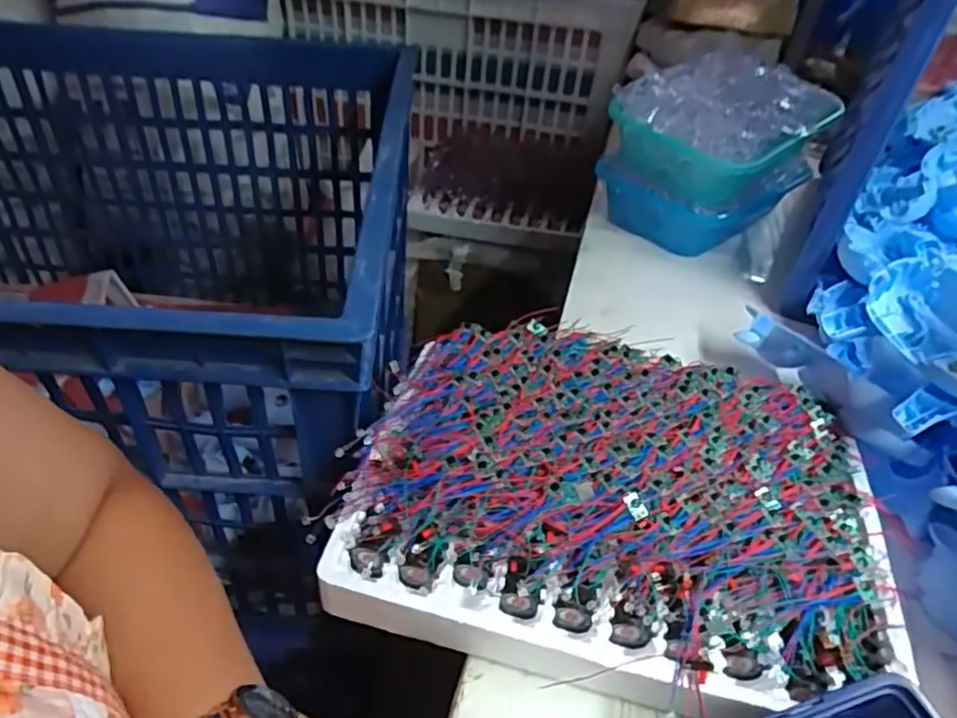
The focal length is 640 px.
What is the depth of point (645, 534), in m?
0.419
